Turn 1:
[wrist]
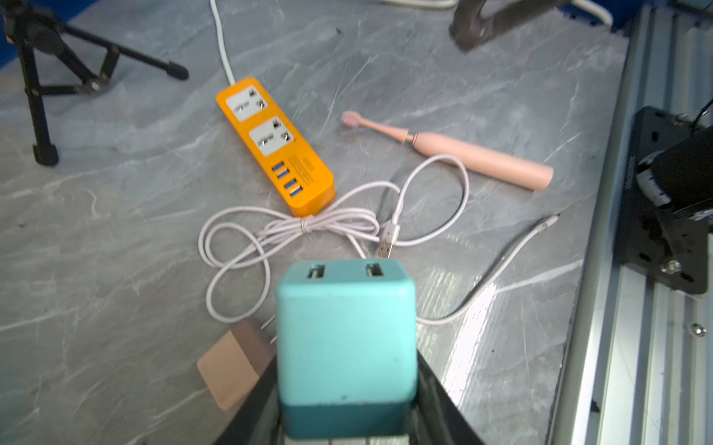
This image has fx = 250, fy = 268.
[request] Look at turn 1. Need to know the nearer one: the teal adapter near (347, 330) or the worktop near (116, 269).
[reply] The teal adapter
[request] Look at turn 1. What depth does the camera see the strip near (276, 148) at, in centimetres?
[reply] 24 cm
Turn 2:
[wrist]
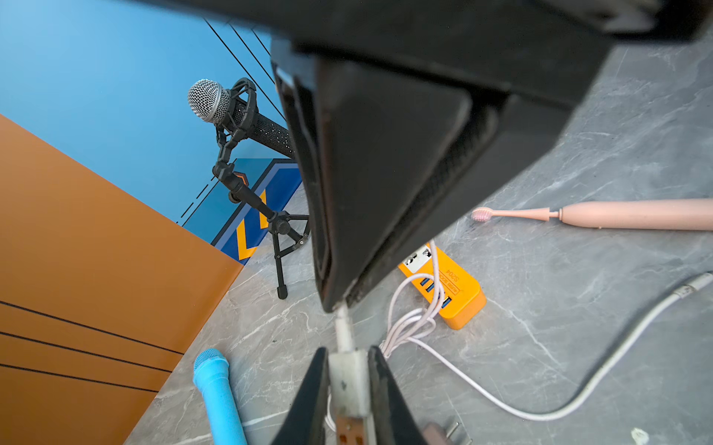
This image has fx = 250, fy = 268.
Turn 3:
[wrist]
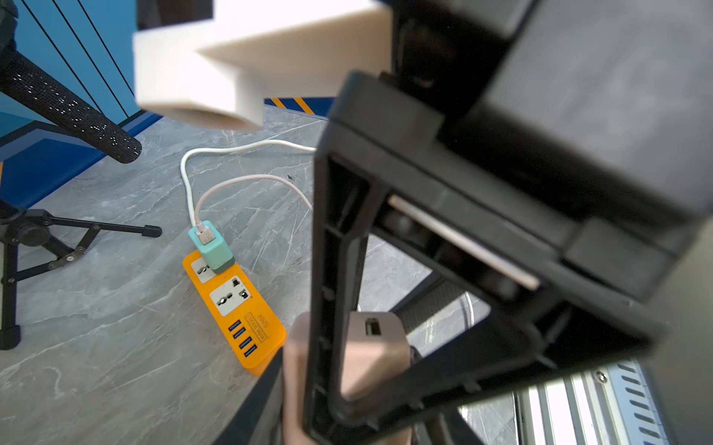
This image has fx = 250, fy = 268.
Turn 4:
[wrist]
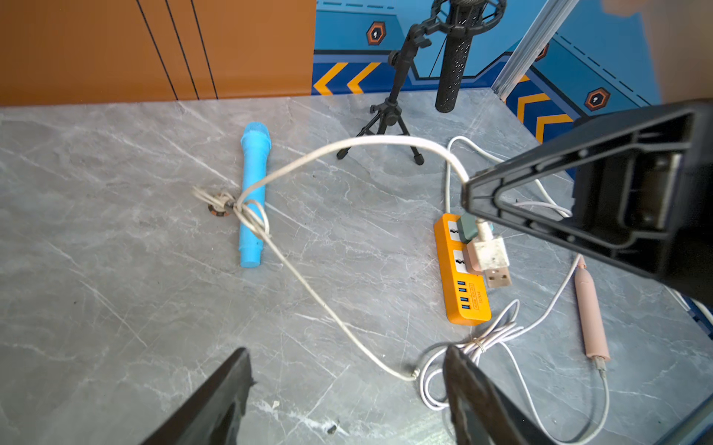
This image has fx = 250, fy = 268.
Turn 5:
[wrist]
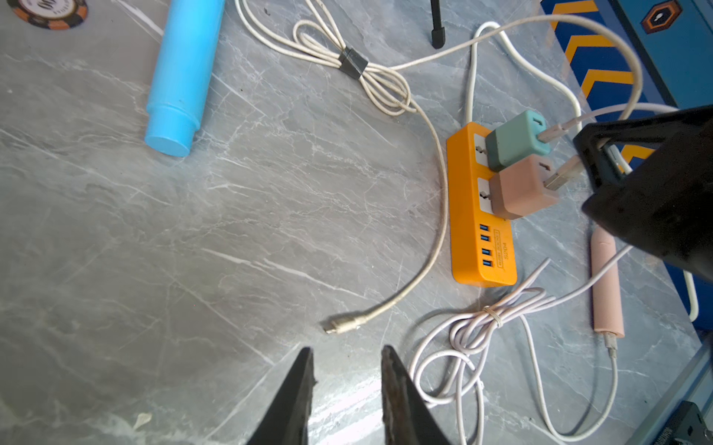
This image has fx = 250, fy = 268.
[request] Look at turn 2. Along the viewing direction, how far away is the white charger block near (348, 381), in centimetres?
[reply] 8 cm
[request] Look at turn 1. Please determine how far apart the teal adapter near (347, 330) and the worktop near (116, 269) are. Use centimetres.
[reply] 27 cm
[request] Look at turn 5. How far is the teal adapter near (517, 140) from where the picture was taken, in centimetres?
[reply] 23 cm
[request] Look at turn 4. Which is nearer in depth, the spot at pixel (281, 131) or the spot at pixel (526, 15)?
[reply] The spot at pixel (281, 131)
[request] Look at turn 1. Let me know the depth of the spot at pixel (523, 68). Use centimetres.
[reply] 33 cm
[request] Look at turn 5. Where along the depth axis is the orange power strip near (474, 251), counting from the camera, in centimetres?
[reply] 23 cm
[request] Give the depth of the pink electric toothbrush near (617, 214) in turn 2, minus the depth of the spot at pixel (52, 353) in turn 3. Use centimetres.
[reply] -4 cm
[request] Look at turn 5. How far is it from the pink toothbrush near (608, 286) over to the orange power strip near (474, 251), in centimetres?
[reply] 23 cm
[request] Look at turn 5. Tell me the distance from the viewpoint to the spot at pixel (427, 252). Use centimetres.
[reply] 24 cm
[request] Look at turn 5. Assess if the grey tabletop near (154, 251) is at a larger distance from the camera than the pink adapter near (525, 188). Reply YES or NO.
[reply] NO
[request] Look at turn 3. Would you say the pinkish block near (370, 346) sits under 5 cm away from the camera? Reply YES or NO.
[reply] NO
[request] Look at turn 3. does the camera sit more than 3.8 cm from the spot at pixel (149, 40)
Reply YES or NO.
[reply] YES
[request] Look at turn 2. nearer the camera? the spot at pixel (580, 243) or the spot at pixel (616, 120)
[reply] The spot at pixel (580, 243)
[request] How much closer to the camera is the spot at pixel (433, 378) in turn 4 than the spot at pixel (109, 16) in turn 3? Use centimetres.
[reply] 13 cm
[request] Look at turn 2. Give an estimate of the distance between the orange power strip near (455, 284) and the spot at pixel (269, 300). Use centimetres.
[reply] 32 cm
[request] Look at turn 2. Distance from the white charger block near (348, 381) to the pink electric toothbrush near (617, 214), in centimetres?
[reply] 29 cm
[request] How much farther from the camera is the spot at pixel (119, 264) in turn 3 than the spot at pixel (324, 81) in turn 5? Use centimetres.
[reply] 9 cm
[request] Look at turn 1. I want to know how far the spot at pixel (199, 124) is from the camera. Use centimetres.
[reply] 29 cm
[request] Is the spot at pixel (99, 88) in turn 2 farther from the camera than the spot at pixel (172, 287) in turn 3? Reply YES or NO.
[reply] YES
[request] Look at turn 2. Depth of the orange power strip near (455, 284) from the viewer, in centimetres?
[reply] 26 cm
